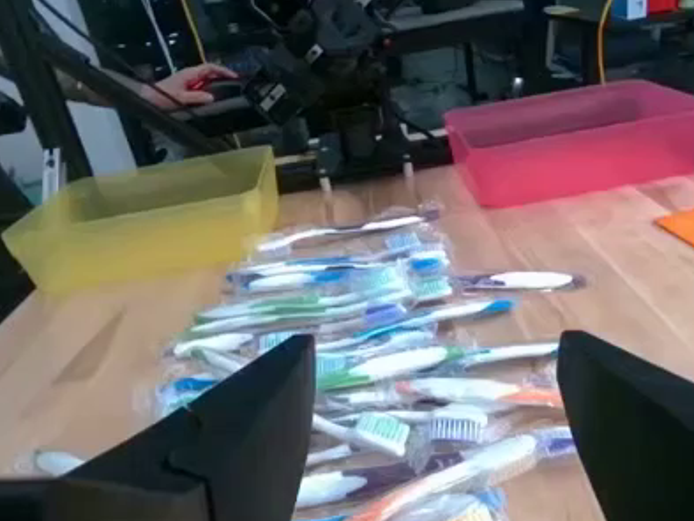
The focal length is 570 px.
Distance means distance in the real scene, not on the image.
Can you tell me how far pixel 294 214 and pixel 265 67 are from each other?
0.171 metres

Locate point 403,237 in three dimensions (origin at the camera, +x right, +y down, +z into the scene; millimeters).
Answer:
(55, -22, 546)

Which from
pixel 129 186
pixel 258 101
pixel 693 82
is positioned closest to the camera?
pixel 258 101

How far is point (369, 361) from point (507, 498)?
0.424 feet

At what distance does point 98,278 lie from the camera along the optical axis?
1.927ft

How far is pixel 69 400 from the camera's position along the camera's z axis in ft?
1.356

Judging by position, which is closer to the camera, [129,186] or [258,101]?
[258,101]

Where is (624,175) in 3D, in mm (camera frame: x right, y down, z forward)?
(284, -87, 562)

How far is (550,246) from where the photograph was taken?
0.483m

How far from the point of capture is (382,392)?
344 mm

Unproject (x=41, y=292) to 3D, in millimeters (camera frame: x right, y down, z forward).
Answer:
(-306, 32, 598)

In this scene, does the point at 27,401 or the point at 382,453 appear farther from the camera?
the point at 27,401

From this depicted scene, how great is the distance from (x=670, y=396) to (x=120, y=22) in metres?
3.926

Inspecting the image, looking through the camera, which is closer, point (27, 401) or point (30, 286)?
point (27, 401)

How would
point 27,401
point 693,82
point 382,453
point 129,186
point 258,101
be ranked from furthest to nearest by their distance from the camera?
point 693,82, point 129,186, point 258,101, point 27,401, point 382,453

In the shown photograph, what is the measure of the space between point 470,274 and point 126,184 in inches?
18.12

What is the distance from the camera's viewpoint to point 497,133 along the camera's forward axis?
2.323ft

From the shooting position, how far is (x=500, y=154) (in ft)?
1.805

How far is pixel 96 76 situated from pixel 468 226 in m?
0.465

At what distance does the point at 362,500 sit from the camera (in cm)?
28.2

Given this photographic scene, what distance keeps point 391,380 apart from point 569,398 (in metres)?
0.263

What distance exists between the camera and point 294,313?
452mm

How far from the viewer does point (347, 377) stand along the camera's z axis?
0.360 meters
